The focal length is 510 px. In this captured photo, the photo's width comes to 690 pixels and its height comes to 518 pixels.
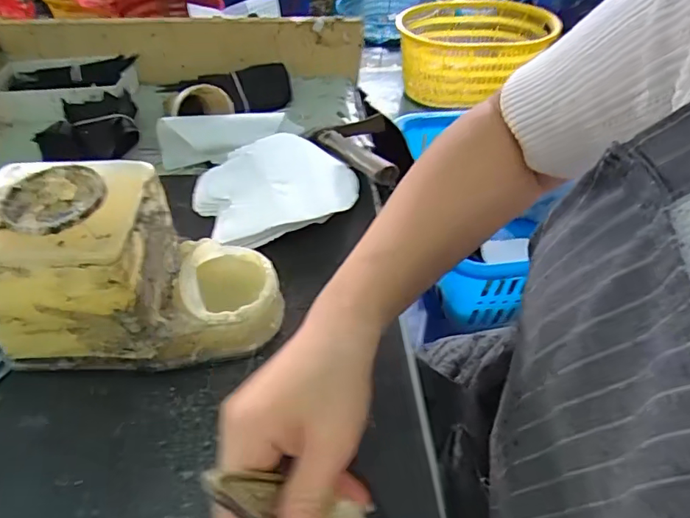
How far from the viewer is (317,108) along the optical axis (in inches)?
27.68

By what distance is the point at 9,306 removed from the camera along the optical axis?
0.310 metres

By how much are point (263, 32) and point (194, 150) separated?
0.852ft

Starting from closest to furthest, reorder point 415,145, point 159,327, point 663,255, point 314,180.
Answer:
point 663,255 < point 159,327 < point 314,180 < point 415,145

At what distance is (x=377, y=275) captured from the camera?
0.901 feet

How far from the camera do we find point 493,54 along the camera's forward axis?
2171 millimetres

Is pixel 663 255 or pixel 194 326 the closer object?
pixel 663 255

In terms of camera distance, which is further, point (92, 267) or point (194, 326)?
point (194, 326)

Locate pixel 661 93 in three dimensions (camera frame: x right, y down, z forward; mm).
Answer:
(139, -75, 245)

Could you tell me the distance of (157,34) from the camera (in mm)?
702

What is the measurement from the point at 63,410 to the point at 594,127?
0.370 meters

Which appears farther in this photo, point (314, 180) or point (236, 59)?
point (236, 59)

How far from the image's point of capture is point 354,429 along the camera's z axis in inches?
9.33

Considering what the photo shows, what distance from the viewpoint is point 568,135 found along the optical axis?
0.296 metres

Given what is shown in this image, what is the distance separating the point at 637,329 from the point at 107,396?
12.58 inches

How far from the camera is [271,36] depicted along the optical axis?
2.380 ft

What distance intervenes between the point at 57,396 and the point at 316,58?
597 millimetres

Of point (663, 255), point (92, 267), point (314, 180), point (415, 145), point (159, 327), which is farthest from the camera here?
point (415, 145)

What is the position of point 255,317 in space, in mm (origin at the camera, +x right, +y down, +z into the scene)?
(-66, 41, 361)

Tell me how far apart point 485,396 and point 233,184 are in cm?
29.7

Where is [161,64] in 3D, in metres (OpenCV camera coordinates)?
(-0.283, -0.298, 0.742)

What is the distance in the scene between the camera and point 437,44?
228.4 centimetres

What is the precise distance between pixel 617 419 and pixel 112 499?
0.278 meters
